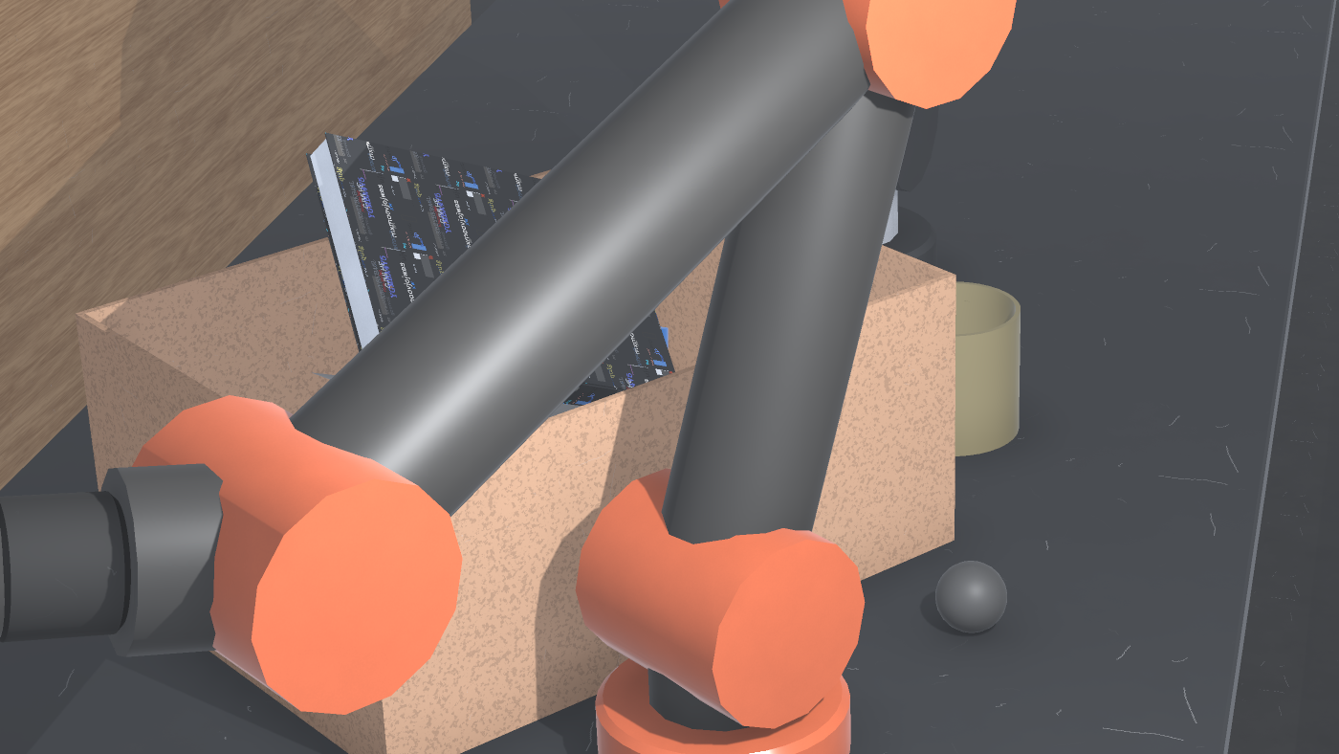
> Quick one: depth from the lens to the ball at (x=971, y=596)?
About 5.2 feet.
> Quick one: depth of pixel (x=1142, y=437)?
About 6.0 feet.
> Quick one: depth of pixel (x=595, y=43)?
About 8.5 feet.
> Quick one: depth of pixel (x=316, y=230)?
About 7.2 feet.
